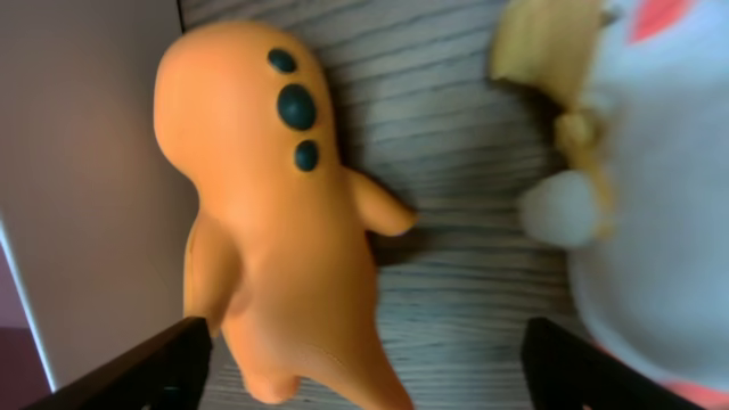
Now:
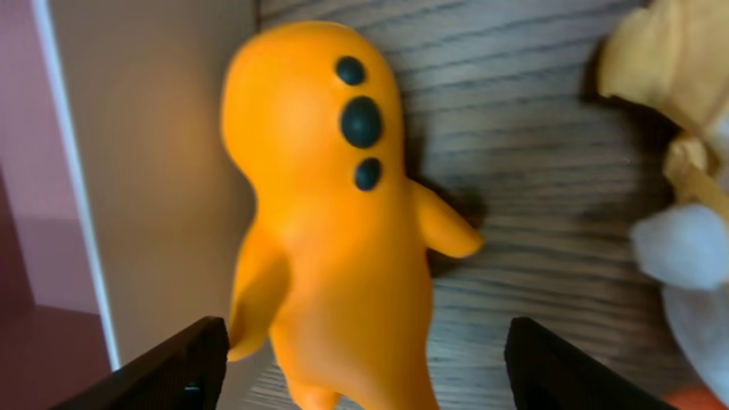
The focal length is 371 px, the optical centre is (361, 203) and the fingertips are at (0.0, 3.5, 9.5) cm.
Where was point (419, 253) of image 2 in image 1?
[359, 234]
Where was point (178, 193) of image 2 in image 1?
[107, 198]
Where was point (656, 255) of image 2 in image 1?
[538, 220]
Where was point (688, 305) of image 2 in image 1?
[583, 264]
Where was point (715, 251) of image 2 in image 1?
[582, 210]
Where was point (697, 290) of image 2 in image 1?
[577, 248]
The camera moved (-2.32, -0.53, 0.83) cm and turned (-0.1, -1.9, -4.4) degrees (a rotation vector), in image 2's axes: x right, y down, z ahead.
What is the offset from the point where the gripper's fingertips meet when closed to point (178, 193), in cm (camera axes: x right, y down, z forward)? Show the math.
Match in image 1: (107, 198)
Lens distortion: small
Without the rotation = (107, 198) rotated by (0.1, 1.9, 4.4) degrees = (126, 179)
Disparity in x = 126 - 178 = -52 px
Pixels from centre = 126 - 361 = -235 px
Depth = (focal length × move right - pixels from centre × move ahead) / disparity = (371 × (-2.32) - (-235) × 0.83) / (-52) = (-860.72 - (-195.05)) / (-52) = -665.67 / (-52) = 12.8 cm
Right of the camera = (x - centre x) × depth / focal length = (178 - 361) × 12.8 / 371 = -6.3 cm
Down from the camera = (y - centre y) × depth / focal length = (193 - 203) × 12.8 / 371 = -0.3 cm
From the fingertips = (right, down, depth) - fingertips = (-6.3, -0.3, 12.8) - (0.0, 3.5, 9.5) = (-6.3, -3.8, 3.3) cm
Between the fingers? no
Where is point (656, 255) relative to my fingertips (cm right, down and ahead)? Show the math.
Match in image 1: (538, 220)
Lens distortion: small
Without the rotation = (538, 220) rotated by (0.1, 1.9, 4.4) degrees = (551, 234)
Disparity in x = 551 - 656 = -105 px
Pixels from centre = 551 - 361 = 190 px
Depth = (focal length × move right - pixels from centre × move ahead) / disparity = (371 × (-2.32) - 190 × 0.83) / (-105) = (-860.72 - 157.7) / (-105) = -1018.42 / (-105) = 9.7 cm
Right of the camera = (x - centre x) × depth / focal length = (656 - 361) × 9.7 / 371 = 7.7 cm
Down from the camera = (y - centre y) × depth / focal length = (255 - 203) × 9.7 / 371 = 1.4 cm
From the fingertips = (right, down, depth) - fingertips = (7.7, 1.4, 9.7) - (0.0, 3.5, 9.5) = (7.7, -2.1, 0.2) cm
Between the fingers? no
